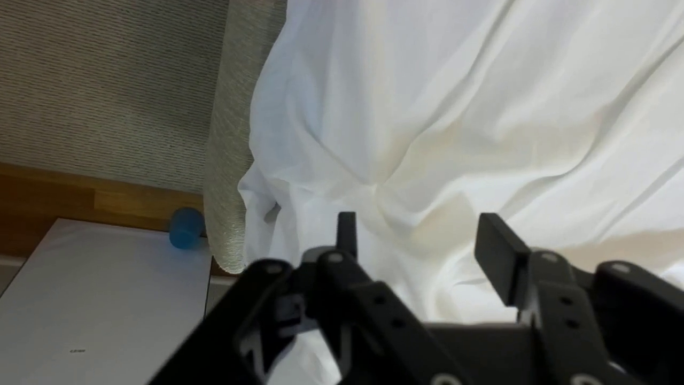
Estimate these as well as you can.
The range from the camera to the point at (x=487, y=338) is 9 cm.
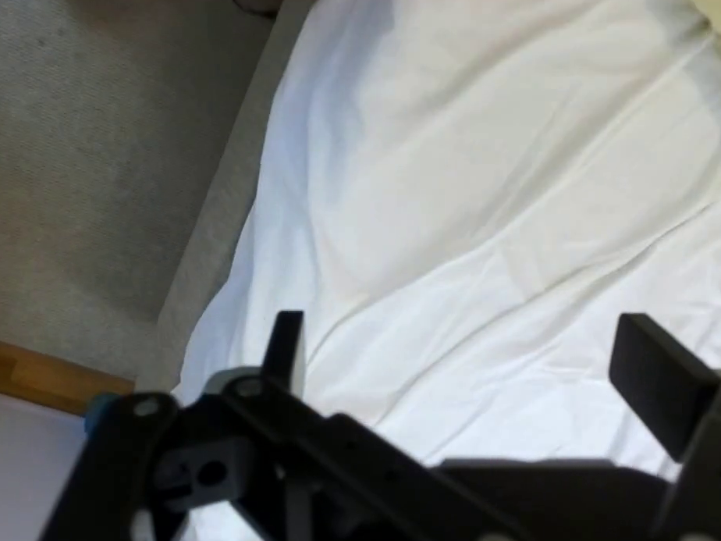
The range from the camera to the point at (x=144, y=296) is 120 cm.
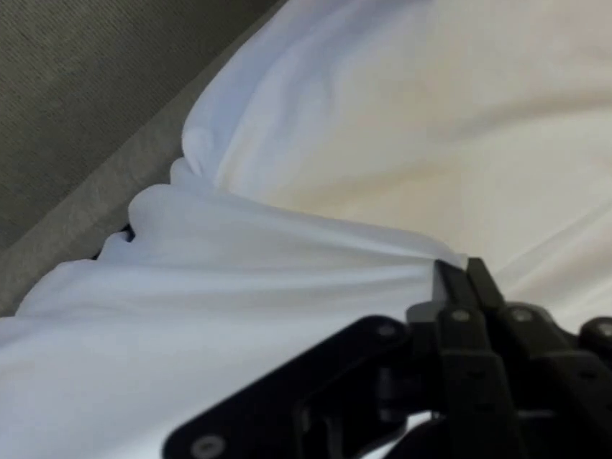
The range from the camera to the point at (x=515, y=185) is 31 cm.
